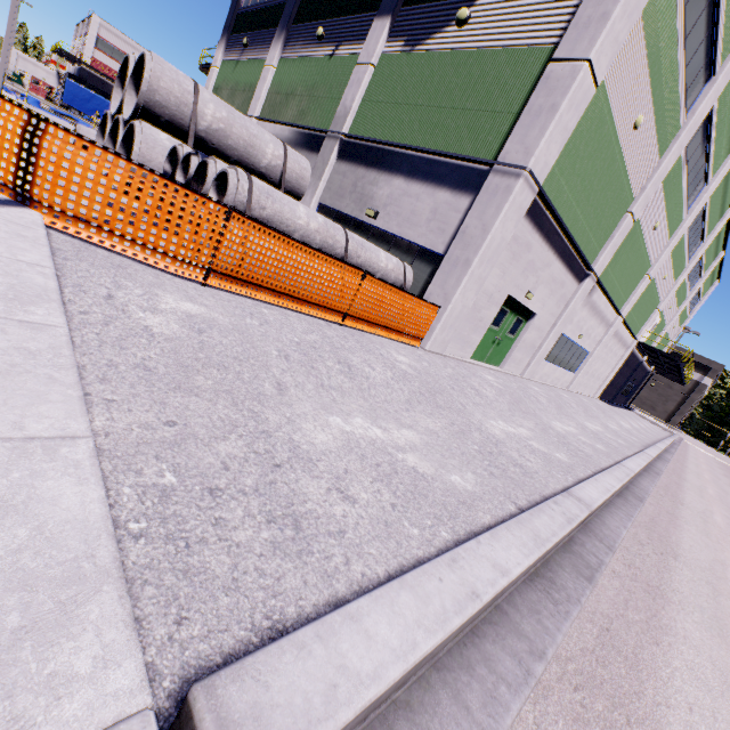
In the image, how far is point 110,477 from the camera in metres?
2.23

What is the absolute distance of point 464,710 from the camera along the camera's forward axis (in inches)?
66.1

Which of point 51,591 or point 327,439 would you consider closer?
point 51,591

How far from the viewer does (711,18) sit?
1116 cm

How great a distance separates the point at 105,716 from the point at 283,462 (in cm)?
218

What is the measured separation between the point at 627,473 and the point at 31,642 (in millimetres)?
8738

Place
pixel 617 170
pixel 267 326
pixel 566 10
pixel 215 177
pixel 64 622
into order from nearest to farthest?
pixel 64 622, pixel 267 326, pixel 215 177, pixel 566 10, pixel 617 170

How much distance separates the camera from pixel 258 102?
18.7 meters

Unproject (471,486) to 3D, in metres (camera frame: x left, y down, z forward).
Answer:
(-1.32, 1.50, 4.51)

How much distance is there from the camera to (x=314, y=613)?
6.77ft

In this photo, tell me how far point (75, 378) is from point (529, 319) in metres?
14.7

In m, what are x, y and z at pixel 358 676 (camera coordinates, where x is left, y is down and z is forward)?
(0.02, 1.17, 1.37)

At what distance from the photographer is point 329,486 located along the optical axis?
3.17 meters

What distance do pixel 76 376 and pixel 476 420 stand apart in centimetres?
658

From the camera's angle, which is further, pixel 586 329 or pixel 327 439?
pixel 586 329

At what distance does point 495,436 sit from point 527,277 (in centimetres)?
725

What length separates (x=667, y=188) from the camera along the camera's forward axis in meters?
15.8

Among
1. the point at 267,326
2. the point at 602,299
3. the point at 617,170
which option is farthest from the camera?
the point at 602,299

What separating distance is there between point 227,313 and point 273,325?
721 millimetres

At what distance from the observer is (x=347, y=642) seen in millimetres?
1470

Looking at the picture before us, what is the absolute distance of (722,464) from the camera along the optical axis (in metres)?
30.6

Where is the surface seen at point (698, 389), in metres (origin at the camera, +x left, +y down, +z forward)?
(-49.27, 3.62, 53.91)

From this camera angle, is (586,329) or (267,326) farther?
(586,329)
